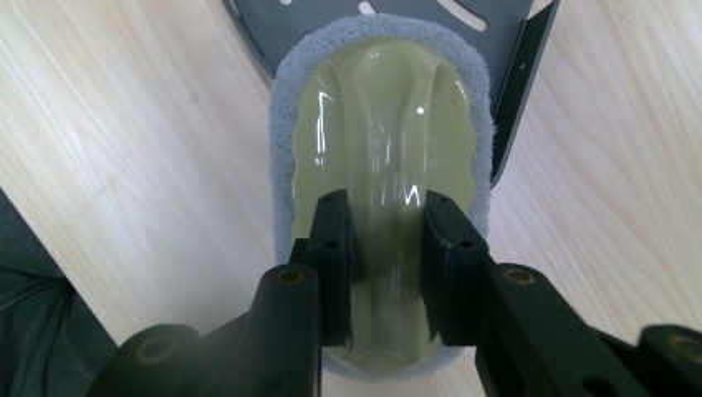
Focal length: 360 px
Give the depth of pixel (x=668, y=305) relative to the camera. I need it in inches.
about 10.0in
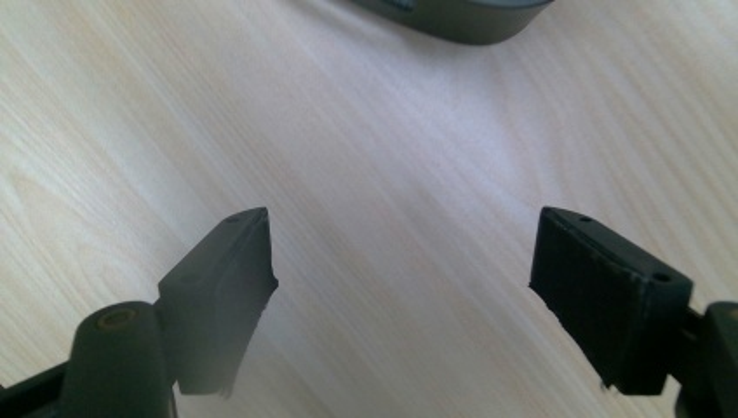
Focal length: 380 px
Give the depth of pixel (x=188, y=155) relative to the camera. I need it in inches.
about 6.2in
